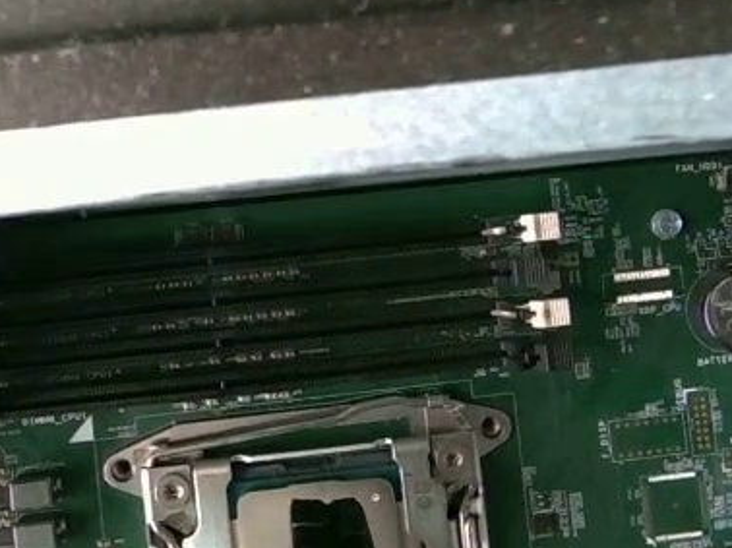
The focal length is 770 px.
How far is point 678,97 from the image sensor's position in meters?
0.051

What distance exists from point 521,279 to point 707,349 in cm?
5.9

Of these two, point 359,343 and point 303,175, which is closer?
point 303,175

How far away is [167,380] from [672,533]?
13.6cm

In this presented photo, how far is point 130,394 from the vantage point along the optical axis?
0.621ft

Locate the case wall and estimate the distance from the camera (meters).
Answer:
(274, 132), 0.047 meters

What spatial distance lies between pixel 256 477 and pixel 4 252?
85 millimetres

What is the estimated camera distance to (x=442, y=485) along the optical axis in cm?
19.5

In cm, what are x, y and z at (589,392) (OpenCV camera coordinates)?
(5.7, 3.0, 20.8)

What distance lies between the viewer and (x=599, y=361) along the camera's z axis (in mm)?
208

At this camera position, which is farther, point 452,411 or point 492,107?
point 452,411

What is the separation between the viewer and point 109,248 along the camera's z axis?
0.188 meters

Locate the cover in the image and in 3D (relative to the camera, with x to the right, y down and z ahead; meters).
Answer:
(202,523), at (-0.040, 0.061, 0.187)

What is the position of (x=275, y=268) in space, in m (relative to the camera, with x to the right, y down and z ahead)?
(-0.023, -0.002, 0.193)

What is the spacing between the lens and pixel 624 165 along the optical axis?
8.22 inches

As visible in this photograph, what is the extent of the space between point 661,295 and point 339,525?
0.118 metres

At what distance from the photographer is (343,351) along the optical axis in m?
0.196

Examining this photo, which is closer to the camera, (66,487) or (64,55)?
(64,55)

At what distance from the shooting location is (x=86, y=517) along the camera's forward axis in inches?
7.46
